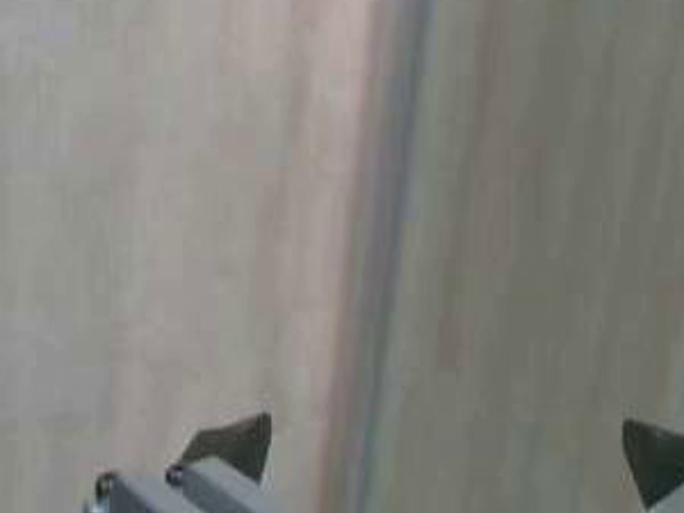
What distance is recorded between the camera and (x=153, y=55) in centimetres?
64.9

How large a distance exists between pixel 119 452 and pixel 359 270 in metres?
0.273

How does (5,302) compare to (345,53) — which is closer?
(5,302)

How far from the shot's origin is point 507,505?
3.781 feet

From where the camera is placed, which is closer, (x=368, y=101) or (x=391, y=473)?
(x=368, y=101)

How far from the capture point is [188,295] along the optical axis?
2.413 feet

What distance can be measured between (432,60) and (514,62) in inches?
6.46

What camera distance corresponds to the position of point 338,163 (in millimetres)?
792

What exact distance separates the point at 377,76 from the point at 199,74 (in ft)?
0.613

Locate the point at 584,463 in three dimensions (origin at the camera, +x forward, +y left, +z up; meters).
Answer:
(1.281, -0.423, -0.270)

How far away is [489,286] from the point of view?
986mm

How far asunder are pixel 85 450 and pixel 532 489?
73.2 cm

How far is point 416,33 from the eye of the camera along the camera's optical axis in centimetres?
74.1

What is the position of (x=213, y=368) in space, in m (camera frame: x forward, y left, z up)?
(0.778, 0.128, -0.084)

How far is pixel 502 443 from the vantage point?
110.4 centimetres

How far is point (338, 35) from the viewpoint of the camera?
0.748 meters

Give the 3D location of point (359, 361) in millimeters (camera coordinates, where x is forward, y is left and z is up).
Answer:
(836, -21, -86)

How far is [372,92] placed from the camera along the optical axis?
0.770 meters

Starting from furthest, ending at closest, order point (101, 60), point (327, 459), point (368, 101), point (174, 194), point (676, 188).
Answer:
point (676, 188)
point (327, 459)
point (368, 101)
point (174, 194)
point (101, 60)

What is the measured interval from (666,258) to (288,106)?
32.70 inches

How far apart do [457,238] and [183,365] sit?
0.354m

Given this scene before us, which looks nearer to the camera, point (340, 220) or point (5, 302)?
point (5, 302)

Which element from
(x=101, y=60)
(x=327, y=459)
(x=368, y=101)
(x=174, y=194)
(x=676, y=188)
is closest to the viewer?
(x=101, y=60)
